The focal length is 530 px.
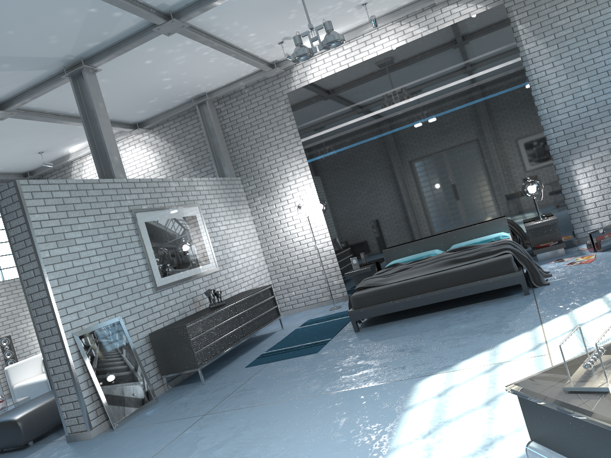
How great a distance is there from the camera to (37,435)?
5311 millimetres

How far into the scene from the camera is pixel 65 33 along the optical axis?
558 centimetres

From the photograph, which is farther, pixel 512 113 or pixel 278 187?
pixel 278 187

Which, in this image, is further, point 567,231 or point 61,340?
point 567,231

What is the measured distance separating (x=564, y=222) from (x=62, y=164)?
8852 millimetres

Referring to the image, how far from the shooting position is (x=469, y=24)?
24.5 feet

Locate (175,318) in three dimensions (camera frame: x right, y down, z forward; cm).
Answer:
(-159, 109, 647)

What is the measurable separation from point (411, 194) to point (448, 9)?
2.72 meters

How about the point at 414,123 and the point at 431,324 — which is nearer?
the point at 431,324

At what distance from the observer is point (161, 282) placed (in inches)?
252

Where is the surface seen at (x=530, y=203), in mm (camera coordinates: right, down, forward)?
(3152, -363, 7404)

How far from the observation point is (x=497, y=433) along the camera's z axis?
266 centimetres

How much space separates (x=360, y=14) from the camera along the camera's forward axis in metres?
7.52

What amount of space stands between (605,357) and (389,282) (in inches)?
184

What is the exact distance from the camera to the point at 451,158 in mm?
7716

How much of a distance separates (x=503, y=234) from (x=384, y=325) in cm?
228

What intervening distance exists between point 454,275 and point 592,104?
3522 mm

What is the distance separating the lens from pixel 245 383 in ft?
17.1

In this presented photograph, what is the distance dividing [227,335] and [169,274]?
1.06 m

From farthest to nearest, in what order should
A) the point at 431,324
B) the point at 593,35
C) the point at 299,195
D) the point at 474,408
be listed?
the point at 299,195
the point at 593,35
the point at 431,324
the point at 474,408

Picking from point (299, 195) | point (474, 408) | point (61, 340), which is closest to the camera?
point (474, 408)

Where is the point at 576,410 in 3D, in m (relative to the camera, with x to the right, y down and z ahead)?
(0.57, 0.38, 1.12)

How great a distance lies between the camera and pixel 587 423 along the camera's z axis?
113cm
